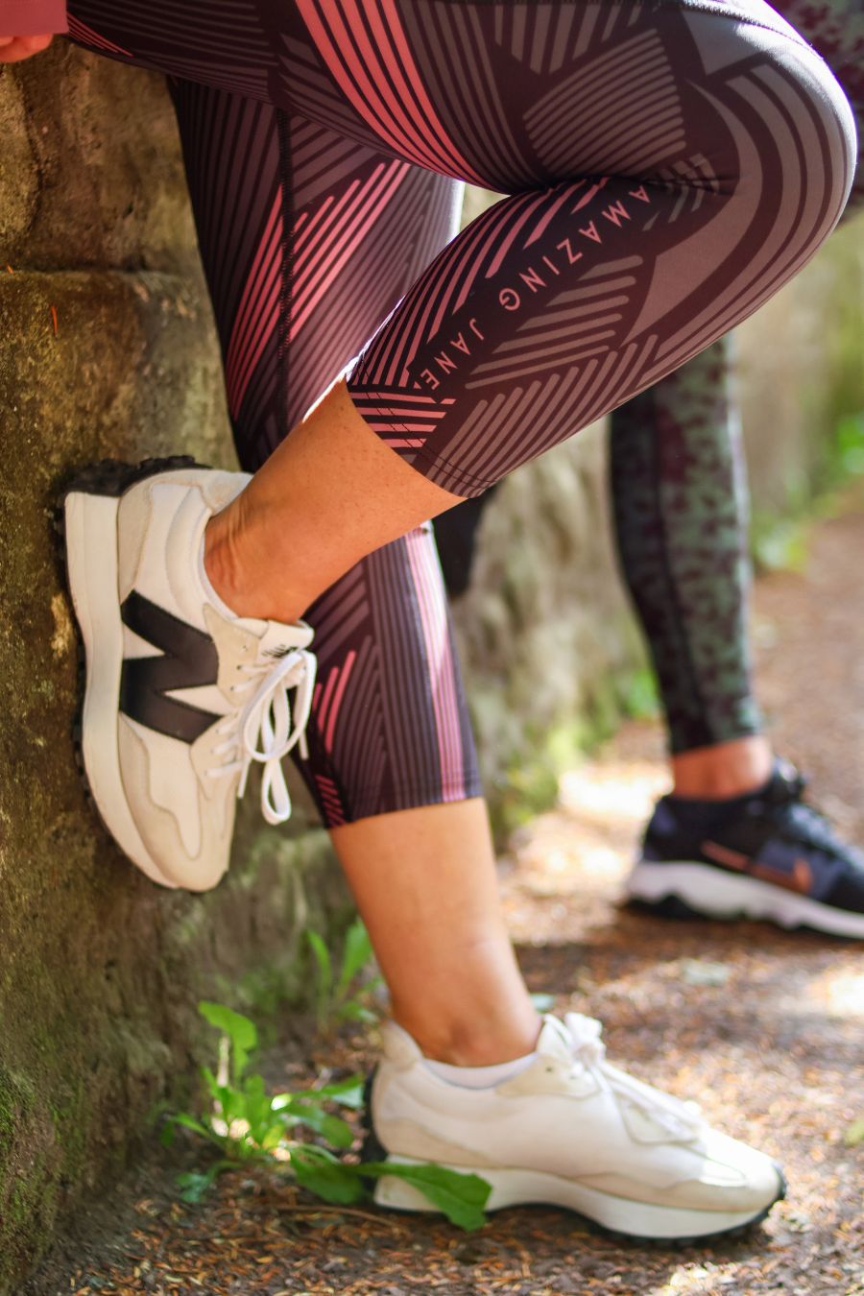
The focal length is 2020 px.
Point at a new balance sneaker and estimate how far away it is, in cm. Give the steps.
Pixel: (173, 670)
Edges: (137, 468), (211, 884)
Apparent span = √((211 − 137)² + (884 − 468)²) = 423 px
Actual span ≈ 25.5 cm
Depth = focal length × actual span / apparent span = 2020 × 25.5 / 423 = 121.8 cm
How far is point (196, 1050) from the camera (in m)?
1.332
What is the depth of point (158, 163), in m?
1.335
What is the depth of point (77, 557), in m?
1.218
